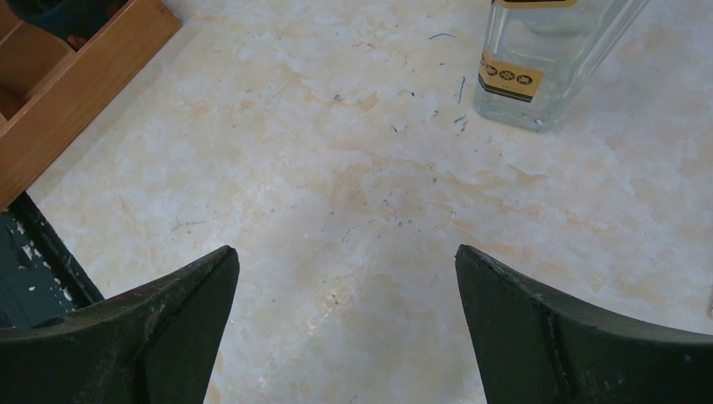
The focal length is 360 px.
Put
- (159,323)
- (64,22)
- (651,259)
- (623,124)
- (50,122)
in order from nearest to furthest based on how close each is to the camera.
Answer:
(159,323), (651,259), (623,124), (64,22), (50,122)

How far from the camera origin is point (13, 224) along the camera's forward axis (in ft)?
1.147

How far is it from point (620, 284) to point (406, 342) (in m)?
0.148

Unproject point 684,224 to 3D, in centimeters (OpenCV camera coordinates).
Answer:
(21.9, 1.3, 24.0)

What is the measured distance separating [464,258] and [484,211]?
0.458 ft

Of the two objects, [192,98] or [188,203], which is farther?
[192,98]

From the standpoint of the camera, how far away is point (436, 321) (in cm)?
25.6

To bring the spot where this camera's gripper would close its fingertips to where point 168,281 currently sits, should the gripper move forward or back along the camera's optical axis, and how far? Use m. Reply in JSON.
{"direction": "back", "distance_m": 0.047}

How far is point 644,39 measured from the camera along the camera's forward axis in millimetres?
275

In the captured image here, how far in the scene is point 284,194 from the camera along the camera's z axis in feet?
0.992

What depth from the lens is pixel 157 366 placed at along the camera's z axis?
0.087m

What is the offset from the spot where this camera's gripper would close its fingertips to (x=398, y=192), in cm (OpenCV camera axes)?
(3.6, -3.0, 13.5)

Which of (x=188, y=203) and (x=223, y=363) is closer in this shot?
(x=223, y=363)

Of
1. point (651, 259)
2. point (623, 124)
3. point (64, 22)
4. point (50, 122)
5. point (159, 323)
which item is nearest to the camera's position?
point (159, 323)

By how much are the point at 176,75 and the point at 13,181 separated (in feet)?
0.603

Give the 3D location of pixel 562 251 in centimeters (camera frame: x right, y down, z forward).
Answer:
(14.3, 3.2, 25.1)

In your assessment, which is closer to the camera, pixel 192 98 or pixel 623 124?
pixel 623 124

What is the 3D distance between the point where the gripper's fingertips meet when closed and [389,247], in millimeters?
130

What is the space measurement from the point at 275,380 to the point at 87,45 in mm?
329

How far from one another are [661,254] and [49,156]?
0.525 metres

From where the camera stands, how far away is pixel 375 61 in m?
0.315

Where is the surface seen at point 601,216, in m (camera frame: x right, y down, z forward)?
(0.171, 0.008, 0.251)

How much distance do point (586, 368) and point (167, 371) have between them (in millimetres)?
95

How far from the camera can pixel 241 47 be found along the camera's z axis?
1.141ft

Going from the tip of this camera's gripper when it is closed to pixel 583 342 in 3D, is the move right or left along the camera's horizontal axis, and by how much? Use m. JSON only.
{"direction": "right", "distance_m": 0.047}

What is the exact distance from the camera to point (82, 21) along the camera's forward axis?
312mm

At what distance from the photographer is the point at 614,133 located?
26.2 cm
